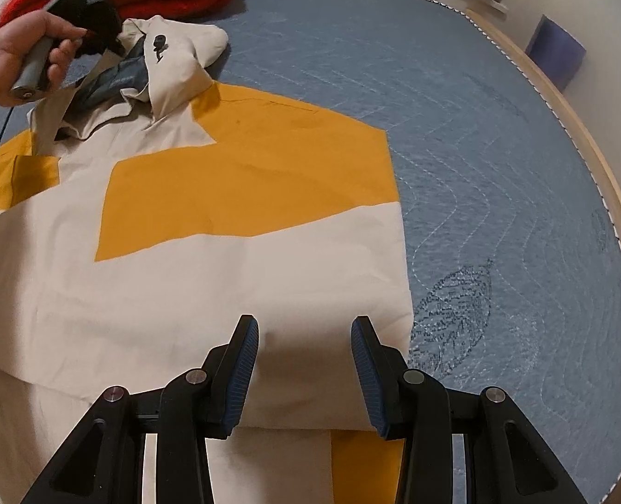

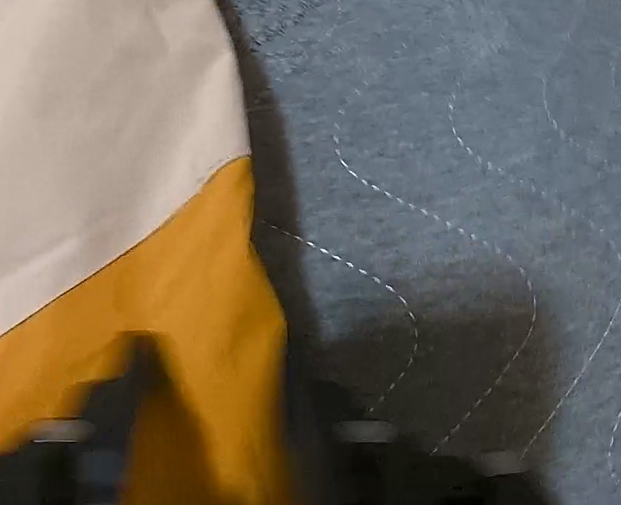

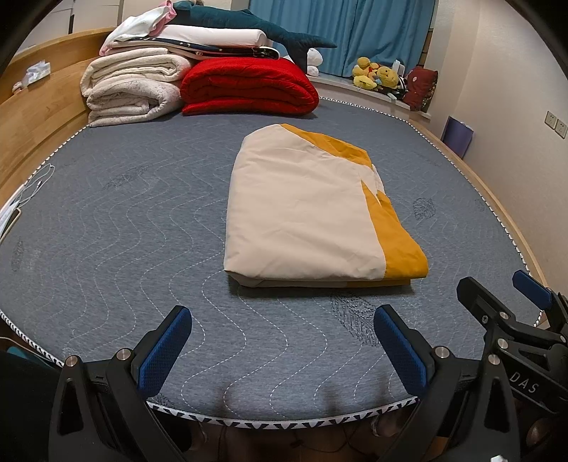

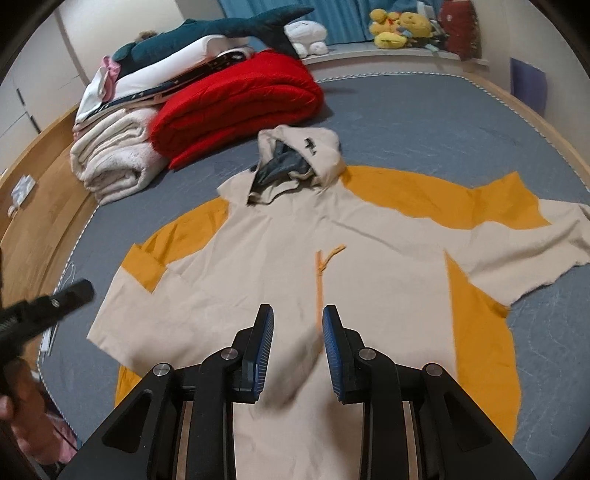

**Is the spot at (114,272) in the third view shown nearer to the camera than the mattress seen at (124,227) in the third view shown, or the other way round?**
The spot at (114,272) in the third view shown.

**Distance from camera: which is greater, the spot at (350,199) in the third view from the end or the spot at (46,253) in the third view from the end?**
The spot at (350,199) in the third view from the end.

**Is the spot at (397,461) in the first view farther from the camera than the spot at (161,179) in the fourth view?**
No.

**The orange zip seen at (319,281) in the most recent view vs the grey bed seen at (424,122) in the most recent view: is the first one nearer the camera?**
Yes.

